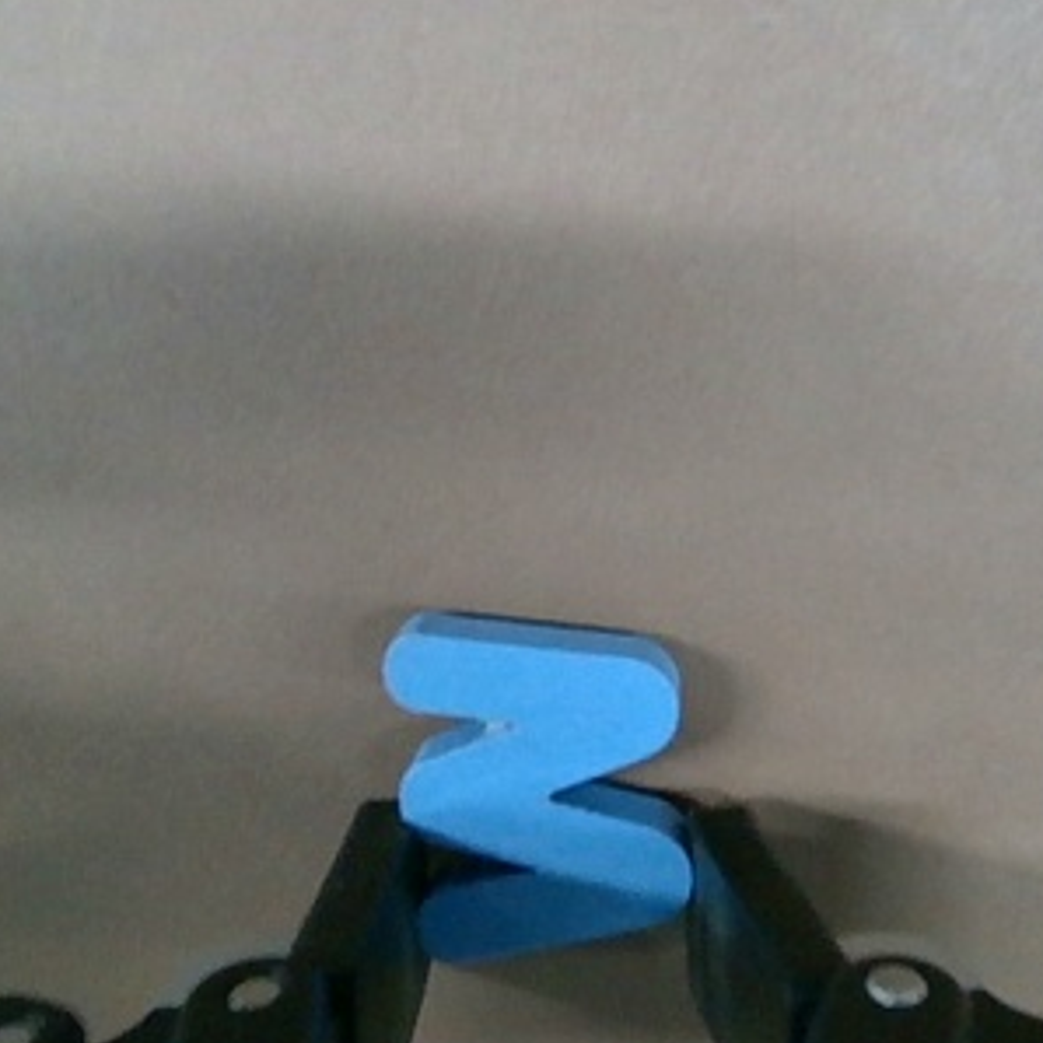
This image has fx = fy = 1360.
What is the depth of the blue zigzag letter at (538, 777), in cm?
14.6
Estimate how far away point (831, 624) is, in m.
0.15
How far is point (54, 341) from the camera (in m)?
0.15
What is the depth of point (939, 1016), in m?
0.11
